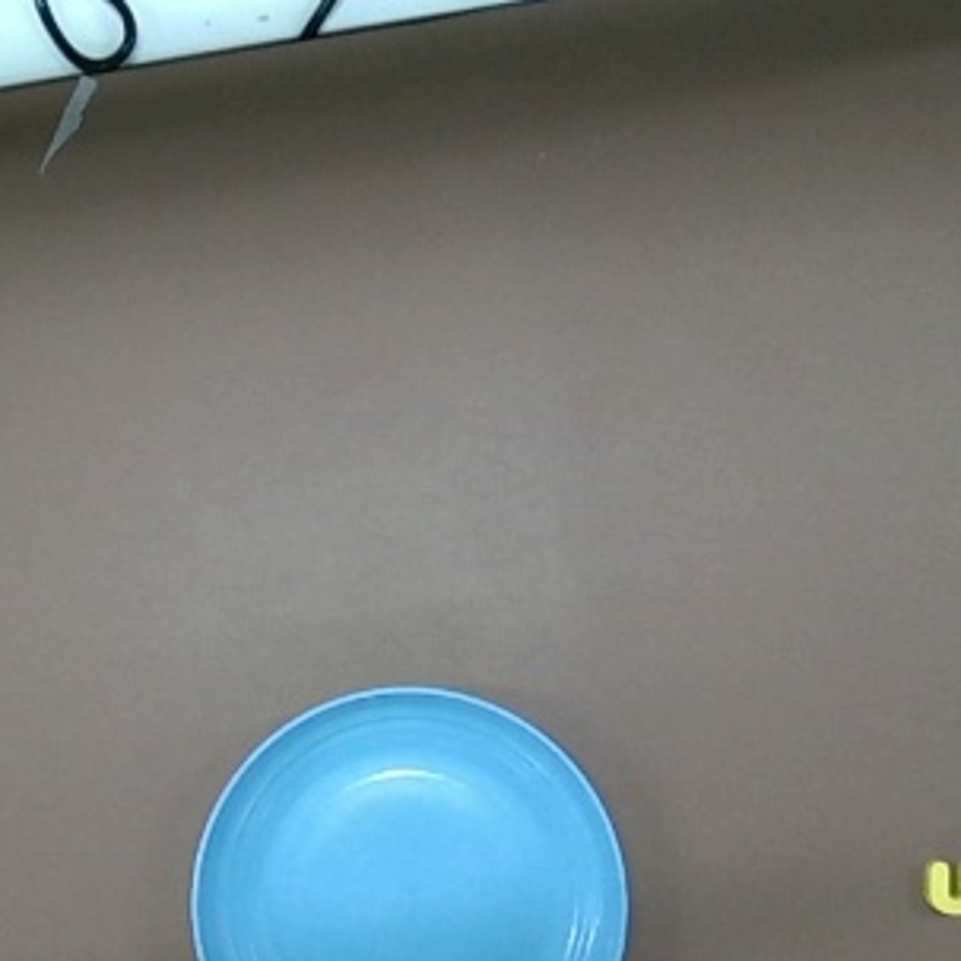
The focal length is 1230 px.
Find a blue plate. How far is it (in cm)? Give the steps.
Position in the image: (413, 880)
Edges: (195, 907), (626, 907)
Apparent size = 626 - 195 = 431 px
Physical size ≈ 19.7 cm
Depth = focal length * physical size / apparent size = 1230 * 19.7 / 431 = 56.2 cm
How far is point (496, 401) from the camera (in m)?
0.594
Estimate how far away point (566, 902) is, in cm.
56.9
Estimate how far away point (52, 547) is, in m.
0.601
